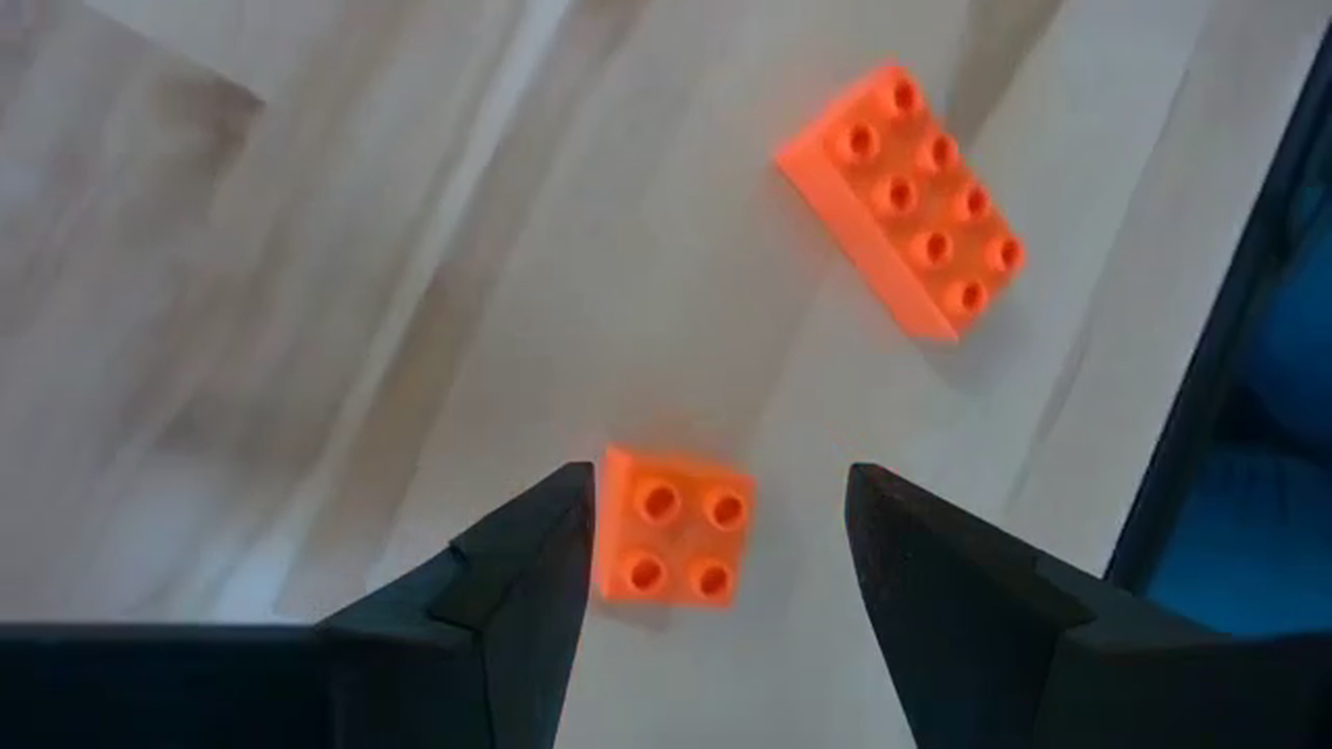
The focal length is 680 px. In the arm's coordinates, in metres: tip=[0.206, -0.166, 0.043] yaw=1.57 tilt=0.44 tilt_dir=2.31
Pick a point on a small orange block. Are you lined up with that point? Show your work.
Small orange block: pixel (677, 500)
Going straight down, the gripper lands at: (643, 450)
Offset right in the picture ≈ 0.007 m
Offset up in the picture ≈ -0.012 m
Picture right, in the arm's axes = (cos(yaw), sin(yaw)) = (cos(1.57), sin(1.57)) = (0.001, 1.000)
Picture up, in the arm's axes = (-sin(yaw), cos(yaw)) = (-1.000, 0.001)
Move = offset right × picture right + offset up × picture up = 0.007 × (0.001, 1.000) + (-0.012) × (-1.000, 0.001) = (0.012, 0.007) m
Goal = tip + move = (0.206, -0.166) + (0.012, 0.007) = (0.218, -0.159) m
Length of the move = √(0.012² + 0.007²) = 0.014 m
Lined up (within 0.02 m)? 0.014 < 0.02, so yes
